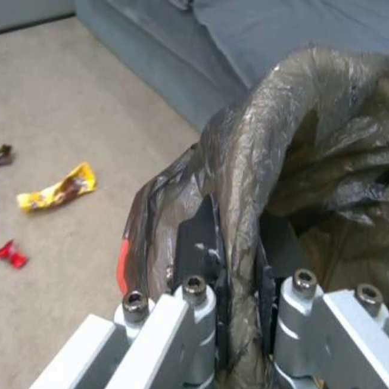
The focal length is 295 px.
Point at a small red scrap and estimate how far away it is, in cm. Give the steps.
Pixel: (11, 252)
Endpoints: (2, 247), (20, 268)
Apparent span = √((20 − 2)² + (268 − 247)²) = 28 px
Physical span ≈ 6.3 cm
Depth = focal length × physical span ÷ apparent span = 295 × 6.3 ÷ 28 = 66.4 cm
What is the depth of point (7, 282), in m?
0.636
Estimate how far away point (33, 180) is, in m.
0.818
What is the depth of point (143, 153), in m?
0.914
